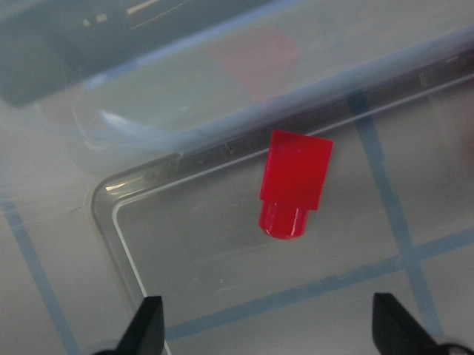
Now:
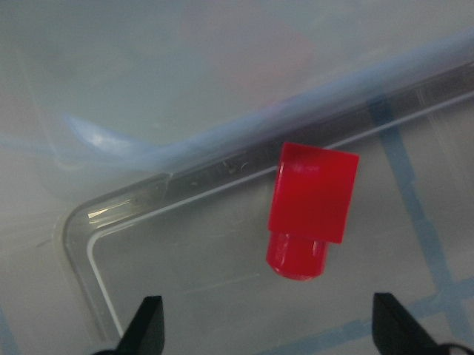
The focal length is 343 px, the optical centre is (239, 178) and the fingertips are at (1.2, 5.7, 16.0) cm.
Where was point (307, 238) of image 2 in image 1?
[291, 206]
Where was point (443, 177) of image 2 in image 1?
[408, 159]
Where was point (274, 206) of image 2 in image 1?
[265, 181]
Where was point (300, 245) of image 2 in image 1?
[285, 211]
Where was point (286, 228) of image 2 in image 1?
[274, 198]
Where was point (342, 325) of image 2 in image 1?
[321, 279]
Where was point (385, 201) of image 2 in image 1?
[358, 178]
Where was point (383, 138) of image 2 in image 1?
[358, 126]
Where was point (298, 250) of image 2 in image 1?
[284, 215]
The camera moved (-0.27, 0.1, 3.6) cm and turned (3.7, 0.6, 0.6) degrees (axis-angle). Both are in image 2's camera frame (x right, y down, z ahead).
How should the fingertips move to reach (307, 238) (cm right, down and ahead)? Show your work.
In image 1: (291, 206)
Lens distortion: small
Without the rotation = (291, 206) rotated by (-3.7, -0.6, -0.6) degrees = (288, 228)
Shift in x = 288 - 307 = -19 px
Pixels from centre = 288 - 239 = 49 px
Depth = (focal length × move right - pixels from centre × move ahead) / shift = (343 × (-0.27) - 49 × 3.6) / (-19) = (-92.61 - 176.4) / (-19) = -269.01 / (-19) = 14.2 cm
Right of the camera = (x - centre x) × depth / focal length = (307 - 239) × 14.2 / 343 = 2.8 cm
Down from the camera = (y - centre y) × depth / focal length = (238 - 178) × 14.2 / 343 = 2.5 cm
Offset = (right, down, depth) - fingertips = (2.8, 2.5, 14.2) - (1.2, 5.7, 16.0) = (1.6, -3.2, -1.8) cm
Between the fingers? no
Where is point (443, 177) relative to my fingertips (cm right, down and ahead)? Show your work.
In image 1: (408, 159)
Lens distortion: small
Without the rotation = (408, 159) rotated by (-3.7, -0.6, -0.6) degrees = (403, 179)
Shift in x = 403 - 443 = -40 px
Pixels from centre = 403 - 239 = 164 px
Depth = (focal length × move right - pixels from centre × move ahead) / shift = (343 × (-0.27) - 164 × 3.6) / (-40) = (-92.61 - 590.4) / (-40) = -683.01 / (-40) = 17.1 cm
Right of the camera = (x - centre x) × depth / focal length = (443 - 239) × 17.1 / 343 = 10.2 cm
Down from the camera = (y - centre y) × depth / focal length = (177 - 178) × 17.1 / 343 = 0.0 cm
Offset = (right, down, depth) - fingertips = (10.2, 0.0, 17.1) - (1.2, 5.7, 16.0) = (9.0, -5.7, 1.1) cm
Between the fingers? no
